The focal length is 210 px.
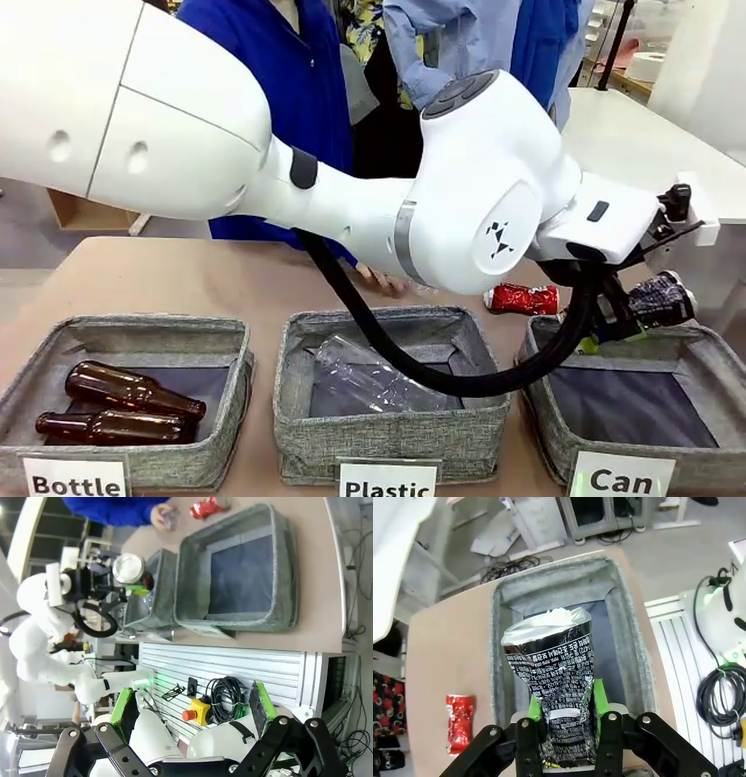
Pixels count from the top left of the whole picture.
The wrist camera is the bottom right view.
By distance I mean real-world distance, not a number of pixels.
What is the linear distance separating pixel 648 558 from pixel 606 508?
0.453 metres

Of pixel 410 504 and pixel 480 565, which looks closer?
pixel 410 504

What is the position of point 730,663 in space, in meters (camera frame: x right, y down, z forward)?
(0.407, 0.055, 0.384)

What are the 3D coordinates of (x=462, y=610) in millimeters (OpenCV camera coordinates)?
(-232, -73, 470)

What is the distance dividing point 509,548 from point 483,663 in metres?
1.469

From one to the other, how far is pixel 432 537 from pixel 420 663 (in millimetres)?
1694

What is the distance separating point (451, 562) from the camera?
1.741 metres

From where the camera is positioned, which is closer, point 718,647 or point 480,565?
point 718,647

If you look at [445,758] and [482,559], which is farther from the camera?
[482,559]

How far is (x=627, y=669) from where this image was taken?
0.332 meters

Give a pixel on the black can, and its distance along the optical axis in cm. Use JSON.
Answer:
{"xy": [554, 666], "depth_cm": 10.9}

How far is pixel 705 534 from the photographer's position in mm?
1284

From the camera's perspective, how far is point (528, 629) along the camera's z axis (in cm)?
11.0

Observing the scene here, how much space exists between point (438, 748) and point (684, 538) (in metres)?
1.884

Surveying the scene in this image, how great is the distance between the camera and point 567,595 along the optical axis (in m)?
0.387

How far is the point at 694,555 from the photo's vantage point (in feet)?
4.123

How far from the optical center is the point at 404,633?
1648 millimetres

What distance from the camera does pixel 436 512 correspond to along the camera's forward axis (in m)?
1.604
